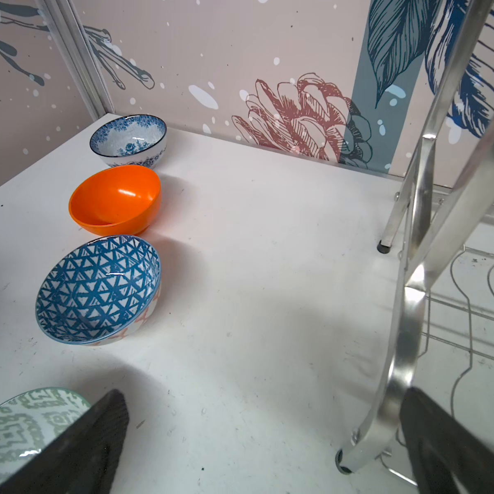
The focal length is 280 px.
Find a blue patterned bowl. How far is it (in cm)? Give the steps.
Position in the image: (130, 141)
Endpoints: (90, 139), (166, 142)
Size in the image = sqrt((166 - 90)**2 + (142 - 139)**2) = 76 px
Actual size ~ 12.7 cm
Distance from the camera = focal length * actual size / size in the image = 280 * 12.7 / 76 = 46.8 cm
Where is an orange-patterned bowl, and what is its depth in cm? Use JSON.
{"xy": [116, 201], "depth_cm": 39.3}
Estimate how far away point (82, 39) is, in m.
0.546
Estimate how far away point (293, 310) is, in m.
0.312
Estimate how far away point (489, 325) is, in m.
0.296
